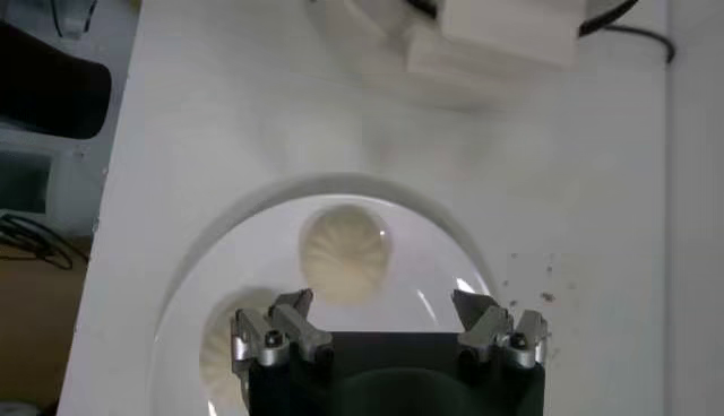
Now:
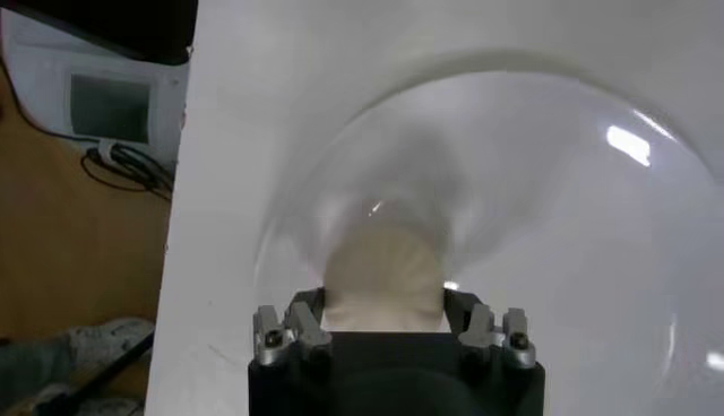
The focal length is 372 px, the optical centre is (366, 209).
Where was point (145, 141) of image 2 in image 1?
[41, 211]
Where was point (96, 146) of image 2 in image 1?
out of view
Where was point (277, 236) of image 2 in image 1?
[174, 312]
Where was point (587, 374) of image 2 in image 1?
hidden
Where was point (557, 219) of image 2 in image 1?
[382, 287]
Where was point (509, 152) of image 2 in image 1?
[347, 243]
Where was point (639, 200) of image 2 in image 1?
[433, 272]
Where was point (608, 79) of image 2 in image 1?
[411, 192]
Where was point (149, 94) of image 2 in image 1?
[50, 166]
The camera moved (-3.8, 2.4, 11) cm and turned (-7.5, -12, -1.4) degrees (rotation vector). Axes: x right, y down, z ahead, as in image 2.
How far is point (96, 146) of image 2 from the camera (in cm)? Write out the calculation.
In image 1: out of view, so can't triangulate
Estimated depth: about 77.1 cm
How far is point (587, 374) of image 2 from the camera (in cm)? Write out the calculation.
In image 1: hidden, so can't triangulate
Estimated depth: about 25.4 cm
